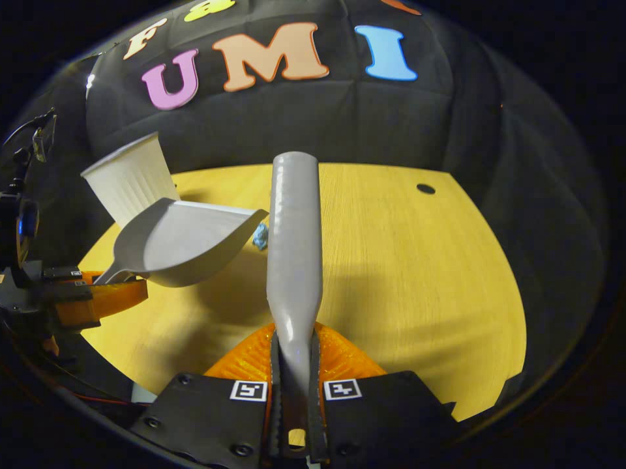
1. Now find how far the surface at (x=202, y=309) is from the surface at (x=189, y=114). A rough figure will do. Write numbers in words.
six hundred seventy-four millimetres
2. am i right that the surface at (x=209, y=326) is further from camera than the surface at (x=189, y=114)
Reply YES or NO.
NO
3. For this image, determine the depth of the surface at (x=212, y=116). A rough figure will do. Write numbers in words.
five hundred ten millimetres
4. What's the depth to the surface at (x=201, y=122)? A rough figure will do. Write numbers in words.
five hundred nineteen millimetres
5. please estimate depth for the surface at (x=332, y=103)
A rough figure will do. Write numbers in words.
four hundred ninety-four millimetres
